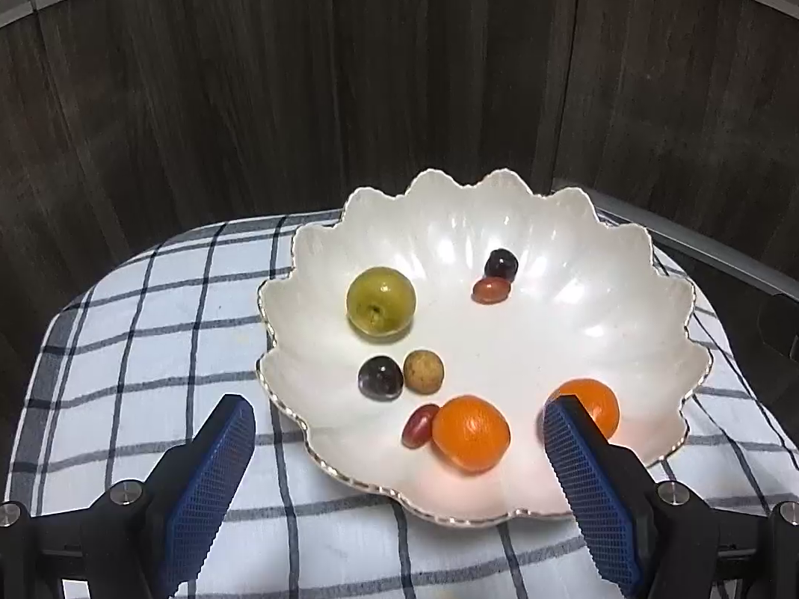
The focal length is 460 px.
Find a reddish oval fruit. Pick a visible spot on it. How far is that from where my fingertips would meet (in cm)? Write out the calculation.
Where the fingertips would meet: pixel (397, 399), depth ~ 13.1 cm
Reddish oval fruit: pixel (420, 425), depth ~ 25.8 cm
Forward = object depth - fingertip depth = 25.8 - 13.1 = 12.7 cm
Right of the fingertips ~ 1.3 cm
Down from the fingertips ~ 5.0 cm
Distance = sqrt(forward**2 + right**2 + down**2) = sqrt(12.7**2 + 1.3**2 + 5.0**2) = 13.7 cm
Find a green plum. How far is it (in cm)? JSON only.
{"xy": [380, 300], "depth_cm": 30.3}
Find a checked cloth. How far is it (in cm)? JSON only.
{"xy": [329, 556], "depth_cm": 21.8}
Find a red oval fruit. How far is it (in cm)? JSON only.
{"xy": [492, 291], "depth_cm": 34.3}
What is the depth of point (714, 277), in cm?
51.1
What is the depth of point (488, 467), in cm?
23.7
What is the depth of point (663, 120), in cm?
45.1
